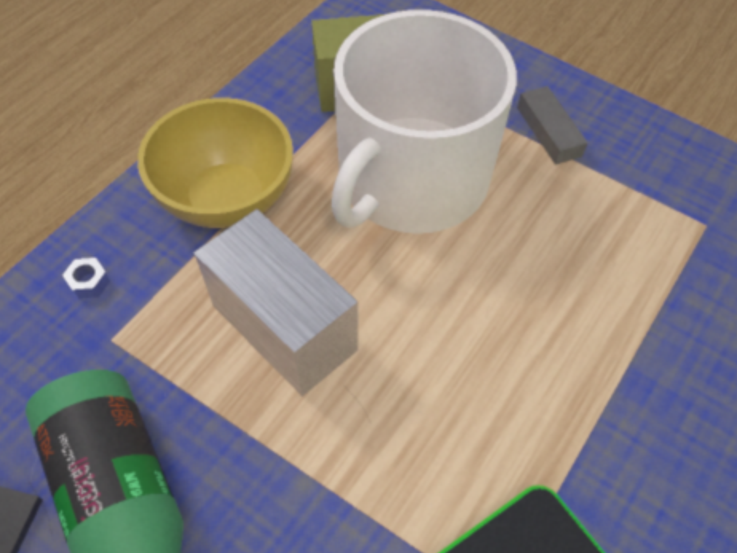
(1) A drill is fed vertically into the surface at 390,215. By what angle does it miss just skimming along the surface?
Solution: 1°
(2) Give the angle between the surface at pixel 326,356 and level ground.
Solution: 90°
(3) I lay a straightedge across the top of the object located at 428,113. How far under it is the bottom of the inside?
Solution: 74 mm
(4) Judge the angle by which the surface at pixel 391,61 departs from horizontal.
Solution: 90°
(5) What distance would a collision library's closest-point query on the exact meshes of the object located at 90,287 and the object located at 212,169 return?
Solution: 46 mm
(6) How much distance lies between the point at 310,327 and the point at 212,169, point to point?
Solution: 159 mm
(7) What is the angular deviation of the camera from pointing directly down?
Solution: 34°
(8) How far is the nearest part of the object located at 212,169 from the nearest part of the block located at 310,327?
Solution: 16 mm
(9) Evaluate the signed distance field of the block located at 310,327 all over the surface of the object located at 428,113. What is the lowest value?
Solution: 32 mm
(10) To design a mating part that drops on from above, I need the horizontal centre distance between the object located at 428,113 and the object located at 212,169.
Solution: 116 mm
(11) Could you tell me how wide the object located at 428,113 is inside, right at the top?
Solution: 86 mm
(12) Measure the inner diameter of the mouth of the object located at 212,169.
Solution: 79 mm
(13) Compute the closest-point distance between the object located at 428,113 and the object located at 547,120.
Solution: 38 mm
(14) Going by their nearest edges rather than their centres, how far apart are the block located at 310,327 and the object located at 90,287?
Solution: 61 mm
